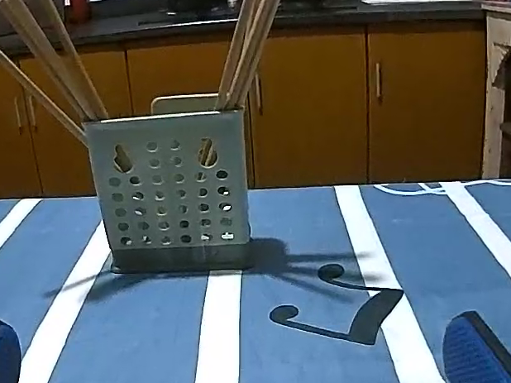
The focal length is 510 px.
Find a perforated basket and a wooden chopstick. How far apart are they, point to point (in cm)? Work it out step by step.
Perforated basket: pixel (172, 169), depth: about 42.0 cm
Wooden chopstick: pixel (11, 4), depth: about 34.5 cm
Gap in the image plane: about 17.1 cm
Depth gap = 42.0 - 34.5 = 7.5 cm
Total distance = sqrt(gap in the image plane^2 + depth gap^2) = sqrt(17.1^2 + 7.5^2) = 18.7 cm
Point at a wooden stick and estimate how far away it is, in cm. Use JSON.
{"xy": [98, 112], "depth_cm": 40.8}
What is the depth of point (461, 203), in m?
0.541
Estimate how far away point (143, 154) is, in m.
0.415
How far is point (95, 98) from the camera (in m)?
0.404
